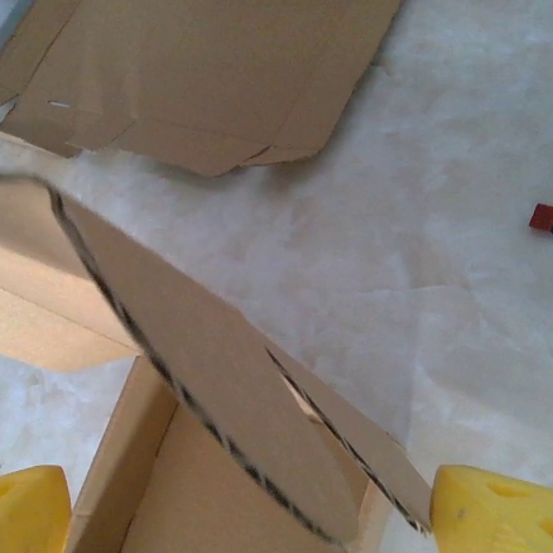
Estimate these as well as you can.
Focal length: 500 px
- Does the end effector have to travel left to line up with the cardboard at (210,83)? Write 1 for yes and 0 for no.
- 1
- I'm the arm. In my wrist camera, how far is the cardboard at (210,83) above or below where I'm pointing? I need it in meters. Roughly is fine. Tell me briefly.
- 0.06 metres up in the wrist view.
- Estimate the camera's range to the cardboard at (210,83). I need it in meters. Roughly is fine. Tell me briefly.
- 0.42 metres from the camera.
